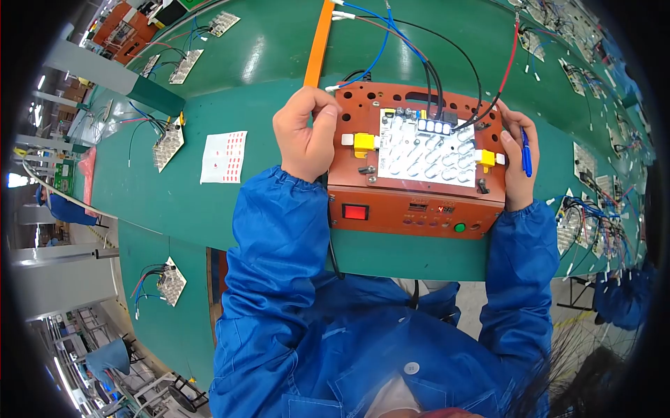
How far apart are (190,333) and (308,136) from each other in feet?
1.972

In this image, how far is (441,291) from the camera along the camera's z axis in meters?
0.495

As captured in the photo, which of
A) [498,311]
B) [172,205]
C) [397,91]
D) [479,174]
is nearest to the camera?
[479,174]

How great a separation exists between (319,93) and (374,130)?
9.2 cm

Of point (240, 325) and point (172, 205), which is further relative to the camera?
point (172, 205)

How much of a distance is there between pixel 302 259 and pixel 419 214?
0.559 feet

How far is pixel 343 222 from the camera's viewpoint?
0.308 meters

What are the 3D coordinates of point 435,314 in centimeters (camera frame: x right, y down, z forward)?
(24.4, 24.9, 44.3)

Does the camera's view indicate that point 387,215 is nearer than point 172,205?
Yes

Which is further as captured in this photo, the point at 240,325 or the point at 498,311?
the point at 498,311

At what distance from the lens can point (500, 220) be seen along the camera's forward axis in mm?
261

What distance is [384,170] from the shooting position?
244mm

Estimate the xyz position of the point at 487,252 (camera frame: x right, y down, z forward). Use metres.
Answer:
(0.261, 0.068, 0.298)

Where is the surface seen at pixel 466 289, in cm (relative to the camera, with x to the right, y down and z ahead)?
(75.7, 44.0, 102.4)

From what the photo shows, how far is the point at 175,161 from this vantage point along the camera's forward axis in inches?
15.43

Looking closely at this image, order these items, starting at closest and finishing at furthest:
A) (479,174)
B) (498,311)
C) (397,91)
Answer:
1. (479,174)
2. (397,91)
3. (498,311)

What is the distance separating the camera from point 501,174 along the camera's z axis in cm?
23.2

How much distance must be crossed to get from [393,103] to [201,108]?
1.382 ft

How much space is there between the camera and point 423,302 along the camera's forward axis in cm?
47.3

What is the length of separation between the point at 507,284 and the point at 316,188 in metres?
0.341

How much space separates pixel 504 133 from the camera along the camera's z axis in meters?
0.197

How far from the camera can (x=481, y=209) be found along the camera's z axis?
0.803ft

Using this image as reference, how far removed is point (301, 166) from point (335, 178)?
4.9 centimetres
